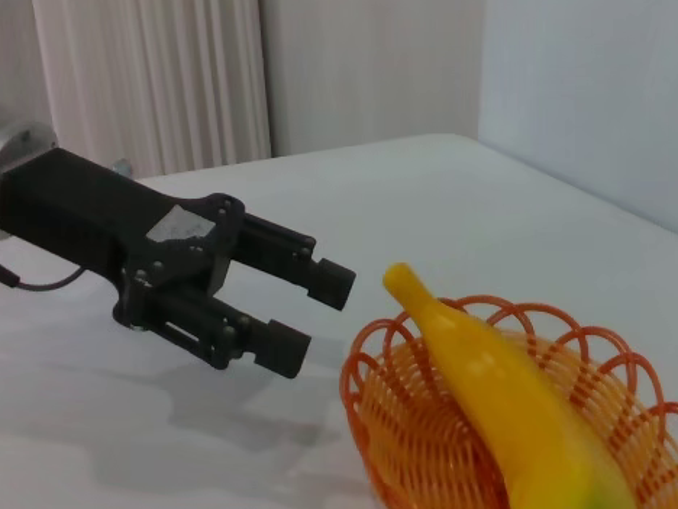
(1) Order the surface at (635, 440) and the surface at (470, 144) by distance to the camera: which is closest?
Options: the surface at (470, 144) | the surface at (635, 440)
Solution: the surface at (635, 440)
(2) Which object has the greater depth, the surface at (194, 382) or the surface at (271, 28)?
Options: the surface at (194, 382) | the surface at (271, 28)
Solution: the surface at (271, 28)
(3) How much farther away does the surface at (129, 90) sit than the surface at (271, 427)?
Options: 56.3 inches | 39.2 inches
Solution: 56.3 inches
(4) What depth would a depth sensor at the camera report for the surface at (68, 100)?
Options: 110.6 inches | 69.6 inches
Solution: 69.6 inches
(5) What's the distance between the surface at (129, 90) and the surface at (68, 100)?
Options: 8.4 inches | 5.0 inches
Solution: 5.0 inches
